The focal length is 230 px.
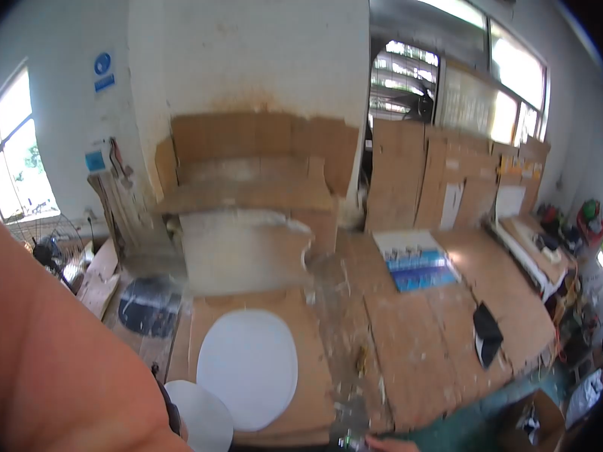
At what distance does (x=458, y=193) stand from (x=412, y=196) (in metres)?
0.433

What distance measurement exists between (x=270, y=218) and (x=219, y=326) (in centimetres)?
50.9

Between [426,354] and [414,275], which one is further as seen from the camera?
[414,275]

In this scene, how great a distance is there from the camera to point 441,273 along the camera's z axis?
3.757ft

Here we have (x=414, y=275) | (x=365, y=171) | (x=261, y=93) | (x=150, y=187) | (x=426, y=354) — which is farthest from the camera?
(x=365, y=171)

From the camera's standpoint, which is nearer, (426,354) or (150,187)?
(426,354)

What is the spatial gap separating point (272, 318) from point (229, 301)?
0.680 feet

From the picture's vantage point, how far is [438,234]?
1.504m

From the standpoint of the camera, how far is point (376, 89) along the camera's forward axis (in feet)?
3.918

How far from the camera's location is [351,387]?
68.9cm

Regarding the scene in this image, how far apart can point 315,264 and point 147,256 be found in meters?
0.903

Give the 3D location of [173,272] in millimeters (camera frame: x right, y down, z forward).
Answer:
(-641, 232, 1018)

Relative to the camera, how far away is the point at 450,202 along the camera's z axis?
1394mm

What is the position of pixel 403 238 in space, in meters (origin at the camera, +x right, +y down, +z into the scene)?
(0.664, 0.074, 1.394)

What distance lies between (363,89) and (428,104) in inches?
25.00

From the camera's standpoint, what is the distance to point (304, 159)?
1.171m

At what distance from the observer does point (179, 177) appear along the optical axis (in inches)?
45.52

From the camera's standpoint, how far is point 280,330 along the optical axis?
2.721ft

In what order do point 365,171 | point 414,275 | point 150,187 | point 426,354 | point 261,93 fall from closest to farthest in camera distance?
point 426,354, point 150,187, point 261,93, point 414,275, point 365,171

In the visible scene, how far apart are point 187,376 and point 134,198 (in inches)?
33.27

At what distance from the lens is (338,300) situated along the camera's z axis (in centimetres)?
101.3

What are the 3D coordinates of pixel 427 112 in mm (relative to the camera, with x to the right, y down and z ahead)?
(909, -810, 1329)

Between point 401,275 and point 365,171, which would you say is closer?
point 401,275
